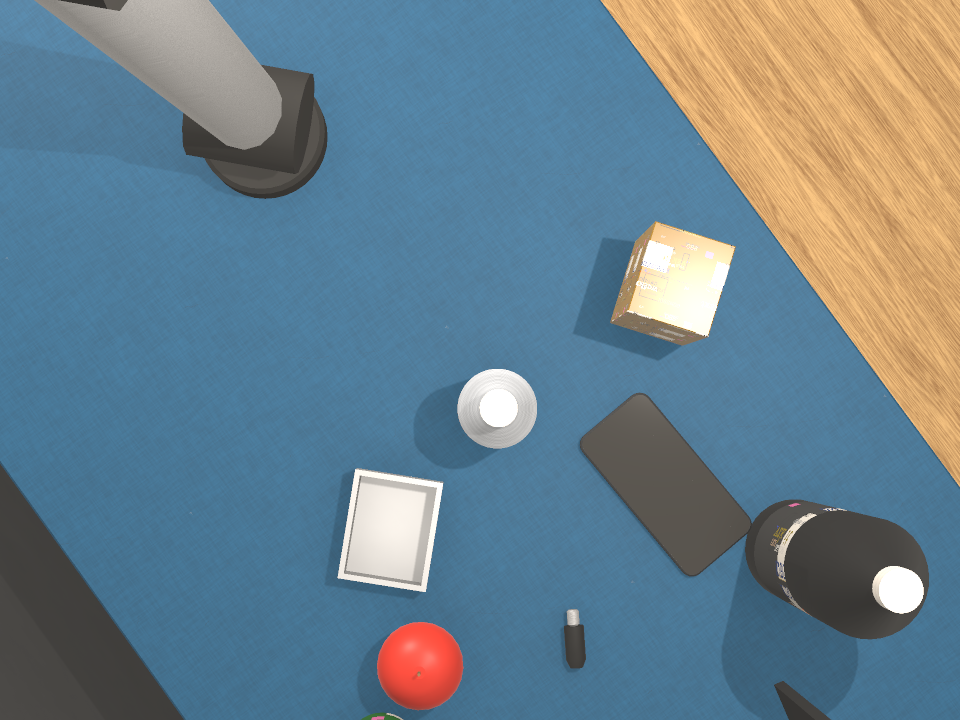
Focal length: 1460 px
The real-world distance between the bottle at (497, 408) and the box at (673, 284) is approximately 6.7 inches.
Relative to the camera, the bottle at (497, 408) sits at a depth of 45.3 inches.
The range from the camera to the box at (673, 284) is 45.6 inches.
